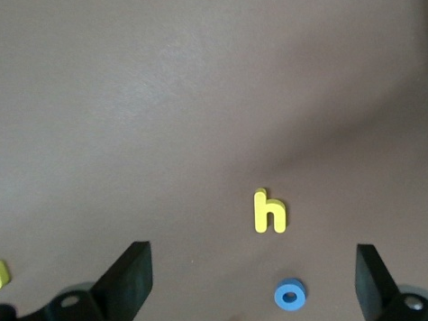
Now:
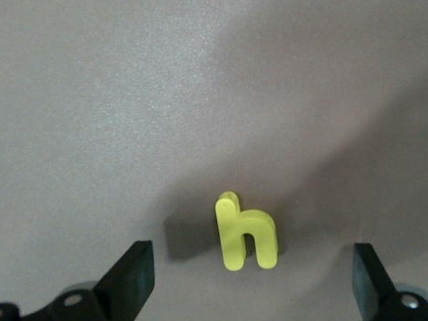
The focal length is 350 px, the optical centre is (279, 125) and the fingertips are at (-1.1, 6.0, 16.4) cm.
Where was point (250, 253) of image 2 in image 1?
[269, 224]
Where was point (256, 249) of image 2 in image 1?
[274, 221]
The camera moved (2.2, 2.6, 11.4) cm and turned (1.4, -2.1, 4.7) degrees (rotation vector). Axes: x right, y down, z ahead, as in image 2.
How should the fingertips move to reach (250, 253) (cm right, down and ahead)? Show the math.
Same point in image 1: (269, 224)
Lens distortion: small
Without the rotation = (269, 224) rotated by (-1.4, 2.1, -4.7) degrees = (290, 233)
Disparity in x = 290 - 250 = 40 px
Pixels from centre = 290 - 279 = 11 px
Depth = (focal length * move right - pixels from centre * move ahead) / disparity = (350 * 2.2 - 11 * 11.4) / 40 = (770 - 125.4) / 40 = 644.6 / 40 = 16.1 cm
Right of the camera = (x - centre x) * depth / focal length = (250 - 279) * 16.1 / 350 = -1.3 cm
Down from the camera = (y - centre y) * depth / focal length = (253 - 125) * 16.1 / 350 = 5.9 cm
Offset = (right, down, depth) - fingertips = (-1.3, 5.9, 16.1) - (-1.1, 6.0, 16.4) = (-0.2, -0.1, -0.3) cm
Is that point where the fingertips would close? yes
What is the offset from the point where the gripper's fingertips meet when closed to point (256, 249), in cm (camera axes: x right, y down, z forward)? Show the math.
Same point in image 1: (274, 221)
Lens distortion: small
Without the rotation = (274, 221) rotated by (-1.4, 2.1, -4.7) degrees = (295, 230)
Disparity in x = 295 - 256 = 39 px
Pixels from centre = 295 - 279 = 16 px
Depth = (focal length * move right - pixels from centre * move ahead) / disparity = (350 * 2.2 - 16 * 11.4) / 39 = (770 - 182.4) / 39 = 587.6 / 39 = 15.1 cm
Right of the camera = (x - centre x) * depth / focal length = (256 - 279) * 15.1 / 350 = -1.0 cm
Down from the camera = (y - centre y) * depth / focal length = (249 - 125) * 15.1 / 350 = 5.3 cm
Offset = (right, down, depth) - fingertips = (-1.0, 5.3, 15.1) - (-1.1, 6.0, 16.4) = (0.1, -0.7, -1.3) cm
Is that point where the fingertips would close? yes
